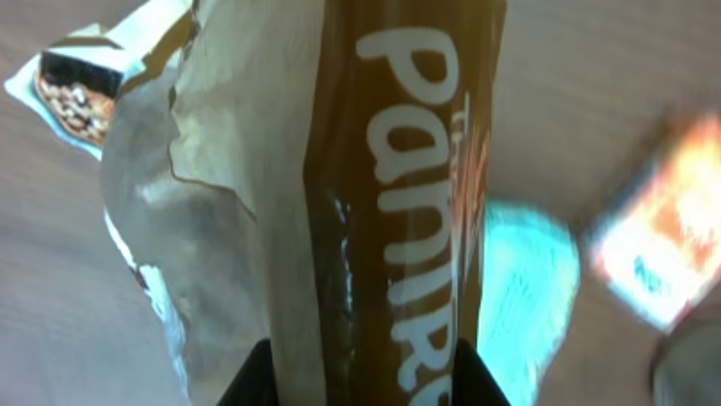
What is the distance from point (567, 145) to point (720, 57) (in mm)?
75

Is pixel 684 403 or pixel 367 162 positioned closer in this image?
pixel 367 162

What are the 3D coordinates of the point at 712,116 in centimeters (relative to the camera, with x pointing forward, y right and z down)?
(24.6, 15.5, -3.8)

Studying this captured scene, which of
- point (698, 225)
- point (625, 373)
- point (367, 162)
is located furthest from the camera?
point (625, 373)

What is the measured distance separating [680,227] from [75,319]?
0.258 m

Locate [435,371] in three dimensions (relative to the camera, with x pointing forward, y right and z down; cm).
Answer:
(6.4, 0.8, 1.8)

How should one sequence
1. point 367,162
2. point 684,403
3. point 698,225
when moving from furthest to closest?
point 684,403, point 698,225, point 367,162

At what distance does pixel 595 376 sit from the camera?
28.4cm

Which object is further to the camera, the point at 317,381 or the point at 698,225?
the point at 698,225

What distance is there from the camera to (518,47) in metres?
0.232

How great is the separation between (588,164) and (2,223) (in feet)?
0.816

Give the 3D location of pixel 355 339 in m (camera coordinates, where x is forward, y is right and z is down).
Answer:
(0.060, 0.000, 0.014)

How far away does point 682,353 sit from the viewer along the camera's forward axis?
0.879 ft

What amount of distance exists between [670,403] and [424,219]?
0.267m

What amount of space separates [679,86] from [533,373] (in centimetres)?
13.7

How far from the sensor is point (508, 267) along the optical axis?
228 mm

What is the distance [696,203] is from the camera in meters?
0.229

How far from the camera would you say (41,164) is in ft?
0.768

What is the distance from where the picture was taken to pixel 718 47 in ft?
0.777

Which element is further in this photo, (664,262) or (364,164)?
(664,262)

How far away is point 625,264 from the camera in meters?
0.234

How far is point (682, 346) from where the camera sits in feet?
0.887

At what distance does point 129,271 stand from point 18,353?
0.063 meters
